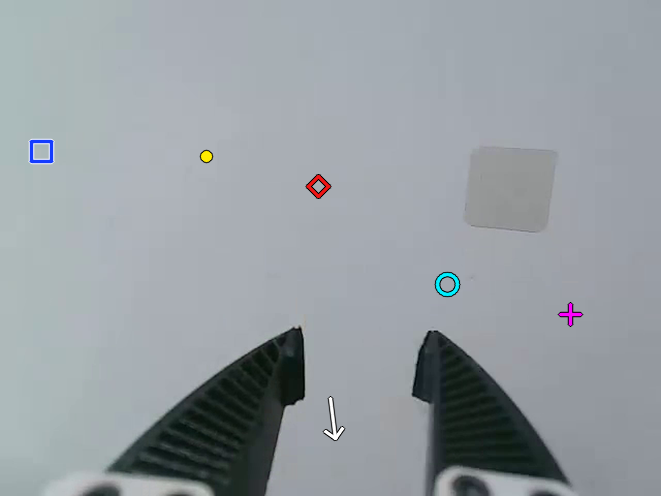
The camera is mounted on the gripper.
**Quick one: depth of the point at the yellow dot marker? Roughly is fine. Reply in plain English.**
The point at the yellow dot marker sits 41 cm from the camera.

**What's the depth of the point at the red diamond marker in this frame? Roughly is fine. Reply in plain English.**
Judging by eye, the point at the red diamond marker is 39 cm from the camera.

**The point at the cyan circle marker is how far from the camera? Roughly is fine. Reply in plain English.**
The camera is separated from the point at the cyan circle marker by 37 cm.

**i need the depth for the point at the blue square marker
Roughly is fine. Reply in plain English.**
Along the camera's viewing axis, the point at the blue square marker is 46 cm out.

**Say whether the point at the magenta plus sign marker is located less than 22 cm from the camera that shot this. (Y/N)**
N

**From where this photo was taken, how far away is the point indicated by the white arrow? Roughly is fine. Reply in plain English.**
In this image, the depth of the point indicated by the white arrow is roughly 41 cm.

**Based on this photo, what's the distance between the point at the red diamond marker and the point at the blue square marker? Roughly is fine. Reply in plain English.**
Measured point to point, the point at the red diamond marker and the point at the blue square marker are 29 cm apart.

